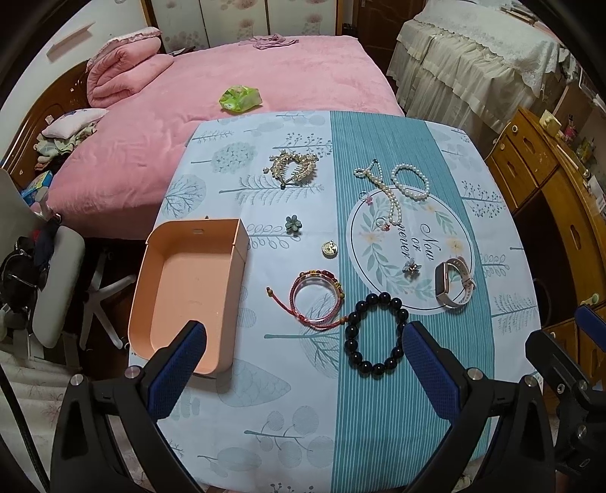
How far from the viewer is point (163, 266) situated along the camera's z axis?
0.29m

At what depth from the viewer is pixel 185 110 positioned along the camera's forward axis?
71.3 centimetres

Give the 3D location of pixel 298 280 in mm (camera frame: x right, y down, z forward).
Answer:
(-4, 27, 277)

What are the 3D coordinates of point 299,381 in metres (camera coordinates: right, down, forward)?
(-0.003, 0.137, 0.232)

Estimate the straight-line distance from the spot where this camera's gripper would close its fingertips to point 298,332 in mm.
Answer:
135

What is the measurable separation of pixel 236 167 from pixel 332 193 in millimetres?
172

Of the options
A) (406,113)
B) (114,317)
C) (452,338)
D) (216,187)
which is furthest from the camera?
(406,113)

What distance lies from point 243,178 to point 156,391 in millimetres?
348

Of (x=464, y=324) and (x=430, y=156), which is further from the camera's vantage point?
(x=430, y=156)

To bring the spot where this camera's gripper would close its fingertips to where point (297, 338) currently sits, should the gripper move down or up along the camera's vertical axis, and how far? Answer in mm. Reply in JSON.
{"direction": "down", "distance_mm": 57}

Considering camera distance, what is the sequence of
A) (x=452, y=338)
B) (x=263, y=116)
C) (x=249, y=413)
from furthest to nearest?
(x=263, y=116)
(x=452, y=338)
(x=249, y=413)

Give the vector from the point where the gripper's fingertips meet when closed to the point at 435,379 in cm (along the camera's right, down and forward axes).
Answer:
(5.4, 1.4, -5.8)

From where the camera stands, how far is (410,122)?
42.6 centimetres

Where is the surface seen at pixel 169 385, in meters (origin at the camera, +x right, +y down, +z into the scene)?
(-0.051, 0.049, 0.069)

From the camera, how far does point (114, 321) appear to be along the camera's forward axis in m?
0.88

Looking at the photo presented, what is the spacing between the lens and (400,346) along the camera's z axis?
0.773 feet

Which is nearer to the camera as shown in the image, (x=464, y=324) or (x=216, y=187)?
(x=464, y=324)

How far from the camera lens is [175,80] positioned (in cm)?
93.8

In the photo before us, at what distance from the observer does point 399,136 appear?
399mm

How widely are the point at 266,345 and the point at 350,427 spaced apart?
0.14 m

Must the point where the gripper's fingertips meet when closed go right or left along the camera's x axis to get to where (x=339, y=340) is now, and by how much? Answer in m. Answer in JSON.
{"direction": "right", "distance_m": 0.043}

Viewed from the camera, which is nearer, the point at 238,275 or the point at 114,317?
the point at 238,275

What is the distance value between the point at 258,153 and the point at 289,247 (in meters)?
0.20

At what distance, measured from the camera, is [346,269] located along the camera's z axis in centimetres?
28.6

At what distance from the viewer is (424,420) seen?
20.0 cm

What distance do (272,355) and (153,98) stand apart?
1.37 metres

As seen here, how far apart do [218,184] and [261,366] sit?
0.933 ft
